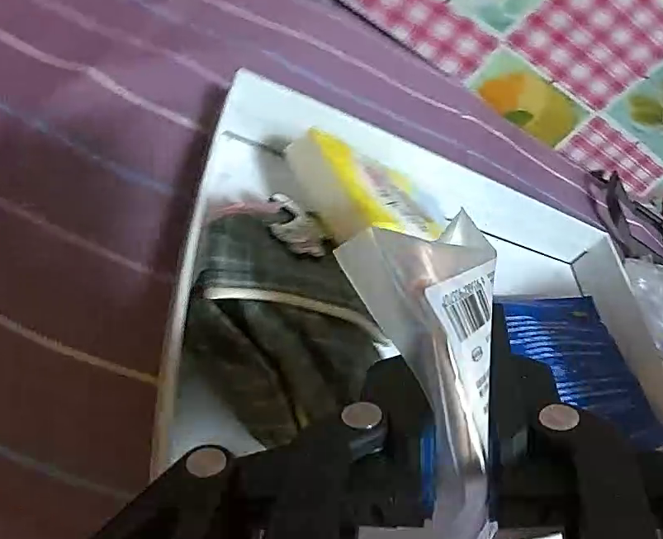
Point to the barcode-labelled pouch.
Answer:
(446,310)

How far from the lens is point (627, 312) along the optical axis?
0.282 m

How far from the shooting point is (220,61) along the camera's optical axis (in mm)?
272

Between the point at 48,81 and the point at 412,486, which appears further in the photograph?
the point at 48,81

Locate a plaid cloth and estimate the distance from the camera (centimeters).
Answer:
(272, 343), 14.6 centimeters

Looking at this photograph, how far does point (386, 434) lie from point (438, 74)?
1.242 feet

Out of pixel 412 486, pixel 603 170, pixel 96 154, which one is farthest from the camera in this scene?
pixel 603 170

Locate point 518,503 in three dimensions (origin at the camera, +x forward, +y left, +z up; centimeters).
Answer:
(6.6, -2.5, -3.5)

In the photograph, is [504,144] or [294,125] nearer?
[294,125]

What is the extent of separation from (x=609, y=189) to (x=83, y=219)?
16.26 inches

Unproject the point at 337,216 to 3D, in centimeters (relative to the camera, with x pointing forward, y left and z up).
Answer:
(18.3, -0.2, 1.9)

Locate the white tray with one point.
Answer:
(590, 261)

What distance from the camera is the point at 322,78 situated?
315 mm

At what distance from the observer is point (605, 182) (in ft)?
1.480

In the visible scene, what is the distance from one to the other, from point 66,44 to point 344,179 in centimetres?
16.9

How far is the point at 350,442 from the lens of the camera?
0.251ft

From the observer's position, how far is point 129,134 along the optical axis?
215mm

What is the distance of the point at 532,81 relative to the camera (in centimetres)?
40.0

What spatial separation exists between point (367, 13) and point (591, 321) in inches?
11.53

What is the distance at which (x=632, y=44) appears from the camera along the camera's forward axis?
13.50 inches
